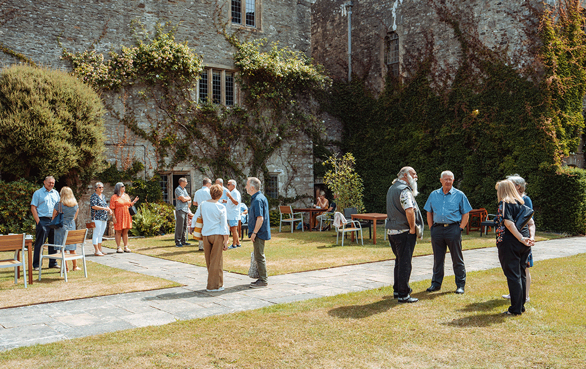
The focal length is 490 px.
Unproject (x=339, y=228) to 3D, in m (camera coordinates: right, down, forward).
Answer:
(1.23, 1.16, 13.05)

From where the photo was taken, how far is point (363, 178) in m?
19.0

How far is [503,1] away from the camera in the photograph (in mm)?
15062

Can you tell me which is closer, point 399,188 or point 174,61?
point 399,188

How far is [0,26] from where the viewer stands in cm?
1323

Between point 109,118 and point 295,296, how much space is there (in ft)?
34.3

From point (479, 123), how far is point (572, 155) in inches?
116

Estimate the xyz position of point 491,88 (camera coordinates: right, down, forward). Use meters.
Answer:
(6.18, -3.00, 15.25)

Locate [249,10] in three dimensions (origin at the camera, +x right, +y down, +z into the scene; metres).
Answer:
(-1.55, -6.18, 17.41)

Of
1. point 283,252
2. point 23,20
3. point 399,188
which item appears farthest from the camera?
point 23,20

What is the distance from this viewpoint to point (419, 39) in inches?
683

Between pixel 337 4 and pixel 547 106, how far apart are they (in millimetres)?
10051

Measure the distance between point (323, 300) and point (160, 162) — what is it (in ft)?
34.6

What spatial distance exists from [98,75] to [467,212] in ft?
38.0

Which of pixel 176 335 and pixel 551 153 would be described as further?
pixel 551 153

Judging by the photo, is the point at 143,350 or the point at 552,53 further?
the point at 552,53

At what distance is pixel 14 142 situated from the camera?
39.2 feet

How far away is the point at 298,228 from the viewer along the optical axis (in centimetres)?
1641

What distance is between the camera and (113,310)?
580 cm

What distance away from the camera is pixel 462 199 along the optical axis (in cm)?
660

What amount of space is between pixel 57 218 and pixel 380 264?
5913 millimetres

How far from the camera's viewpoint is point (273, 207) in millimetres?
17625

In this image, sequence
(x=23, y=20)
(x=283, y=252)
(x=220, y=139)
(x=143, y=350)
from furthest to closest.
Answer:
(x=220, y=139) > (x=23, y=20) > (x=283, y=252) > (x=143, y=350)
